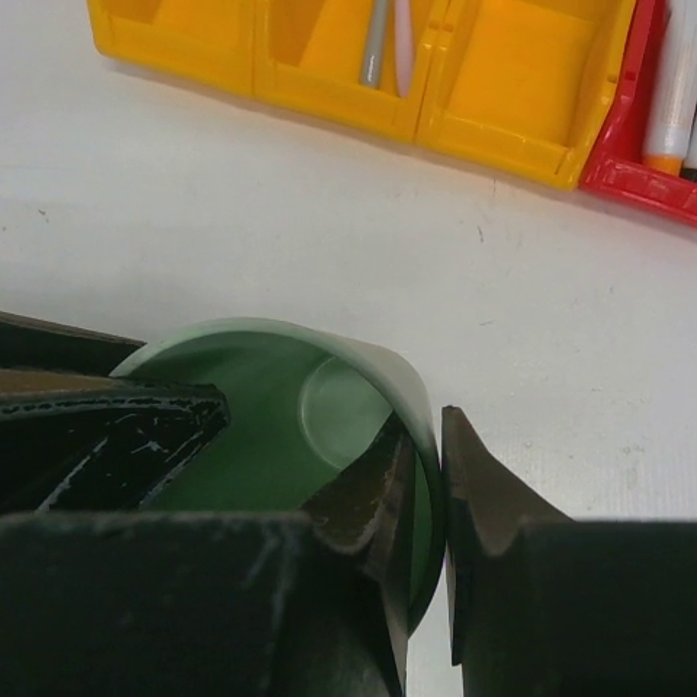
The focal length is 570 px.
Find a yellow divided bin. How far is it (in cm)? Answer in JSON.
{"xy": [524, 76], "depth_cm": 44.9}
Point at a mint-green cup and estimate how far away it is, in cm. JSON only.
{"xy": [311, 395], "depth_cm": 21.3}
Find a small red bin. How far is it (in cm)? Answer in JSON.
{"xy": [614, 173], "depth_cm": 39.1}
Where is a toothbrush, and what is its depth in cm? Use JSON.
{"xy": [398, 51], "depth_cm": 41.9}
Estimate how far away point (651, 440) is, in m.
0.398
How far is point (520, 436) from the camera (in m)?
0.393
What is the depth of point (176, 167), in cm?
41.9
